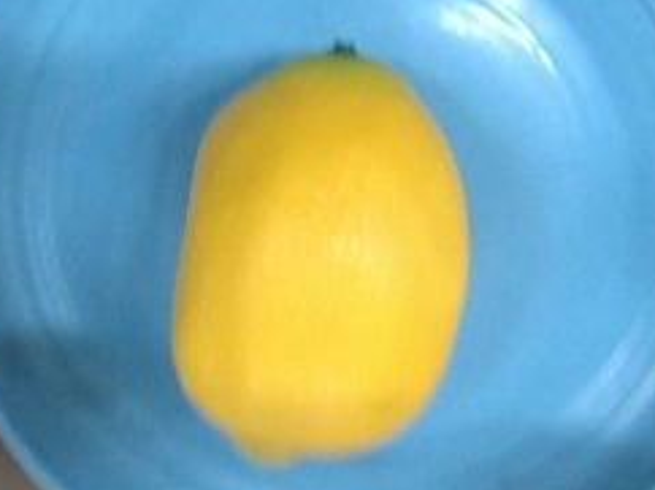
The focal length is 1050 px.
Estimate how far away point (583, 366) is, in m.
0.258
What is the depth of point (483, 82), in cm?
25.0
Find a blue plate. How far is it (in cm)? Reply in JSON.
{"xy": [629, 41], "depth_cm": 24.3}
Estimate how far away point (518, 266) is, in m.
0.257
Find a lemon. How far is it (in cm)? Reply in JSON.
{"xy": [320, 253], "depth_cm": 20.2}
